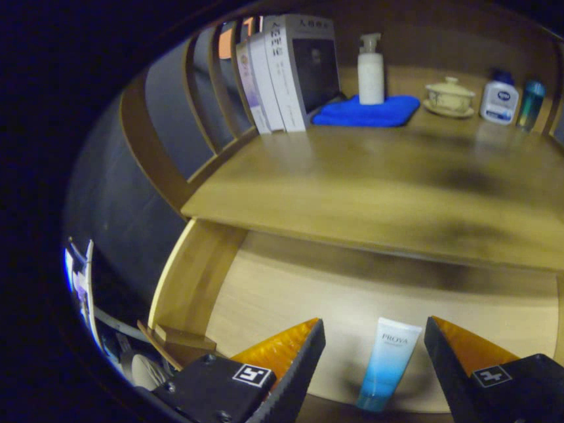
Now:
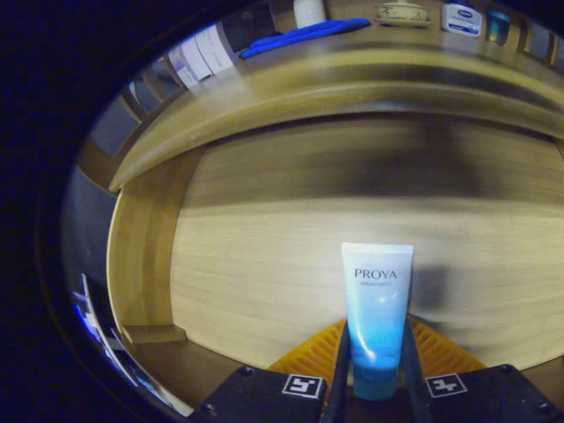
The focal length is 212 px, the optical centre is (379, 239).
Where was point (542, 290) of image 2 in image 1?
hidden
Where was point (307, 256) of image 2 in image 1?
[345, 316]
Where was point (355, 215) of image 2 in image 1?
[384, 295]
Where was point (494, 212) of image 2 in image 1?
[480, 303]
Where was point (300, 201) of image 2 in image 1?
[346, 276]
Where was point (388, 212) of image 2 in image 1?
[407, 296]
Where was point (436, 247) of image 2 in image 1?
hidden
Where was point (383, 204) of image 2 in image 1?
[405, 290]
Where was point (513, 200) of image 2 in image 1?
[498, 294]
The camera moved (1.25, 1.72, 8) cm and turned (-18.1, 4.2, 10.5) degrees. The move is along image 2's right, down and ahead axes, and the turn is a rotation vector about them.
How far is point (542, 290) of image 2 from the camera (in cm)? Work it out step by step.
In image 1: hidden, so can't triangulate
Estimated depth ~ 13.9 cm
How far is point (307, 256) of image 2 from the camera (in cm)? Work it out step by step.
In image 1: (345, 316)
Lens distortion: too large to triangulate
Estimated depth ~ 15.6 cm
